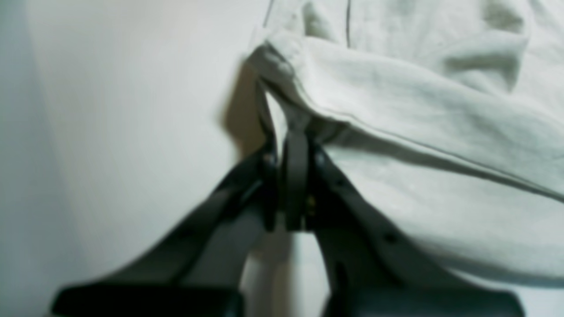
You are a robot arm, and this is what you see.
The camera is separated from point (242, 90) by 4.9 in.
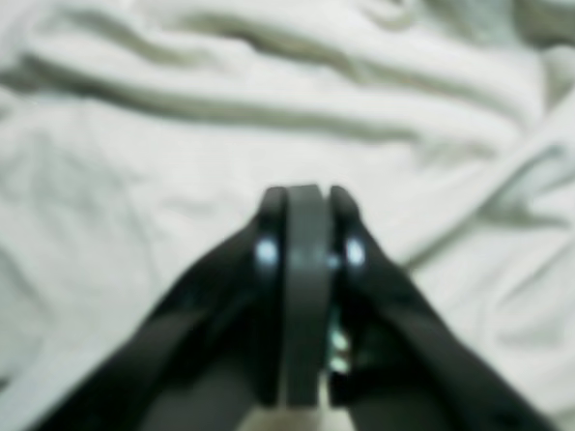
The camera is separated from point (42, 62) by 9.5 in.
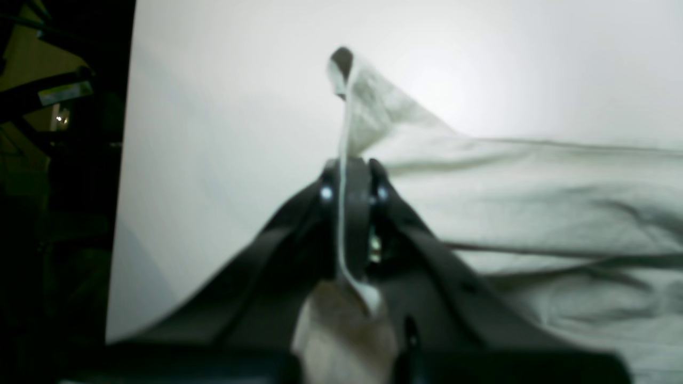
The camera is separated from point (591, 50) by 6.4 in.
